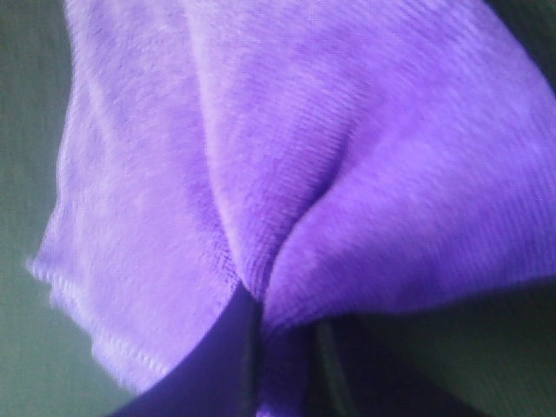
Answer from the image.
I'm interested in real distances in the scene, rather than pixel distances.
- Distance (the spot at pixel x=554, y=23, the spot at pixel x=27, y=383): 0.24m
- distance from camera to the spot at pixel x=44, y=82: 0.16m
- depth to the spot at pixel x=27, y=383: 0.20m
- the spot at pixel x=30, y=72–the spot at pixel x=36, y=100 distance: 0.01m
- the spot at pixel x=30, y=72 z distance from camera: 0.16m
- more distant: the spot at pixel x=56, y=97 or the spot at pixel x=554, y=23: the spot at pixel x=56, y=97
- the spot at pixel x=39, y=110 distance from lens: 0.16m
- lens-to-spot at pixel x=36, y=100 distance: 0.16m
